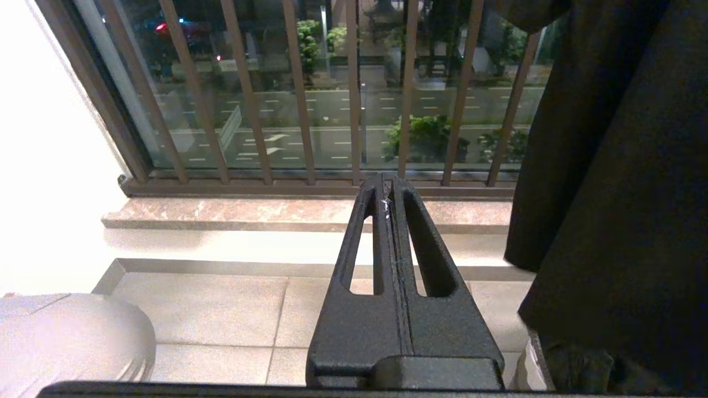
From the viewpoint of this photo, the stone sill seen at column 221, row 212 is 1036 millimetres away.
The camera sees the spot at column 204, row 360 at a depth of 1006 millimetres.
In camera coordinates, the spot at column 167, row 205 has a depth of 1058 millimetres.
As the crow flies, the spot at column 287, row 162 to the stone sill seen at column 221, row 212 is 237 millimetres.
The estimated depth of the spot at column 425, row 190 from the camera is 1015 millimetres.
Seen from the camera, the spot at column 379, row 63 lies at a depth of 821 millimetres.
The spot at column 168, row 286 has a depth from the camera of 1179 millimetres.
